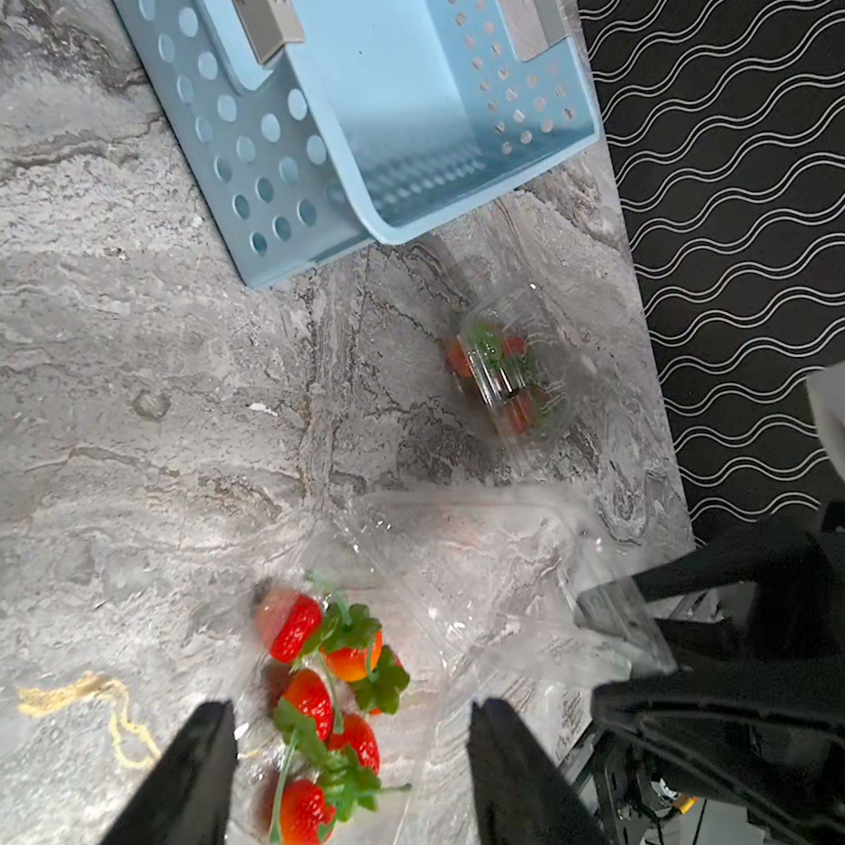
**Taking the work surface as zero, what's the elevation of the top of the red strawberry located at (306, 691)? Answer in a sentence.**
The top of the red strawberry located at (306, 691) is 0.018 m above the work surface.

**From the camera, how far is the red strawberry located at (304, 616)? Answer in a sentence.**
Measured from the camera, the red strawberry located at (304, 616) is 0.232 m away.

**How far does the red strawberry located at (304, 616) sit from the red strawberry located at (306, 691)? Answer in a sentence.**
Taking depth into account, the red strawberry located at (306, 691) and the red strawberry located at (304, 616) are 0.026 m apart.

